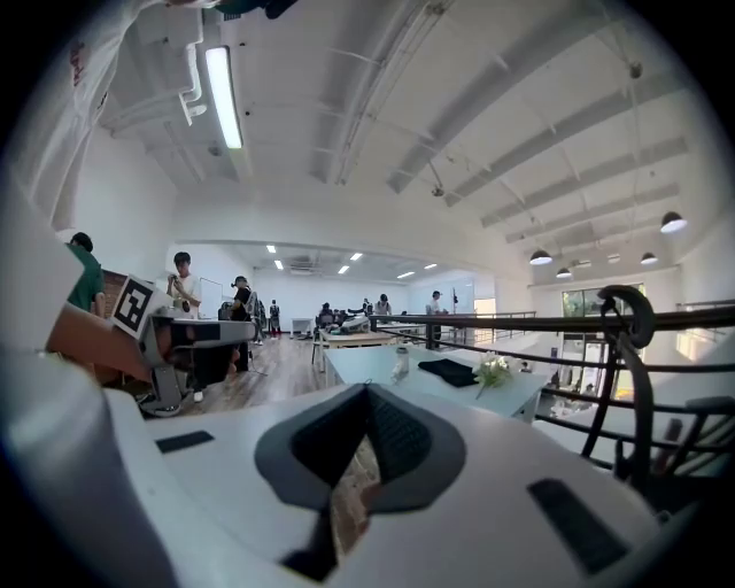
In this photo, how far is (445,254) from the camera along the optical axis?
373.1 cm

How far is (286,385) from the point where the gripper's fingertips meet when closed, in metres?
2.70

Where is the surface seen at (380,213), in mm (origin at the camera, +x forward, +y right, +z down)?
(3166, 201, -1592)

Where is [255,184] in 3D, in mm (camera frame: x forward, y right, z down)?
(2322, -1950, -1881)

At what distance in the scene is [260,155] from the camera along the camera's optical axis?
200.8cm

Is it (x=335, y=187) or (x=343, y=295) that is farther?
(x=343, y=295)

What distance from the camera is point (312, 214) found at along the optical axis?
2679 millimetres

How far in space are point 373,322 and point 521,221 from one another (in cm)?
498.6

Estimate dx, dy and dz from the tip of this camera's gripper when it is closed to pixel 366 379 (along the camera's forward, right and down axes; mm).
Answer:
(647, -9, 340)

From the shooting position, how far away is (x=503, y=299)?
465.6cm

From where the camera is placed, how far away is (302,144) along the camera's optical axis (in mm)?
2005

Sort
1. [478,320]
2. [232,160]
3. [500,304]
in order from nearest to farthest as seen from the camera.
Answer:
[478,320]
[232,160]
[500,304]

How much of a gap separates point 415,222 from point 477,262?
2165 millimetres

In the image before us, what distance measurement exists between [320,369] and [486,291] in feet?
16.85

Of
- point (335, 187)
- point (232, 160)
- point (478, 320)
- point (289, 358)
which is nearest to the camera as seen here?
point (478, 320)

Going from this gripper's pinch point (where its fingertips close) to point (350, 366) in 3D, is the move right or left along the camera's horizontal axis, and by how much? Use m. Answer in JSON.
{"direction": "left", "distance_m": 0.104}

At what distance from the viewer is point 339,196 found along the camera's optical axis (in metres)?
2.87

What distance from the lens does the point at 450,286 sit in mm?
5169

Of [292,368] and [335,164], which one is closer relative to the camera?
[335,164]

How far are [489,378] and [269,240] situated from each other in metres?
3.00

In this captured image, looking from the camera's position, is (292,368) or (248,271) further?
(248,271)

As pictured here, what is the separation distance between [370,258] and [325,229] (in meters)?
2.49

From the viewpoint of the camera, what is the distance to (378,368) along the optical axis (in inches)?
36.39

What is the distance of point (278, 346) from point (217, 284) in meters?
2.40

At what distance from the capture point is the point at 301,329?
18.291 feet

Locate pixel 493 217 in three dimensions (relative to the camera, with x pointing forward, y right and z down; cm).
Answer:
(396.3, 340.3, -214.4)

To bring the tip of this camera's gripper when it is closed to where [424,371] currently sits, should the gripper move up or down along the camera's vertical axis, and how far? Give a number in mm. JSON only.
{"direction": "down", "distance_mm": 350}
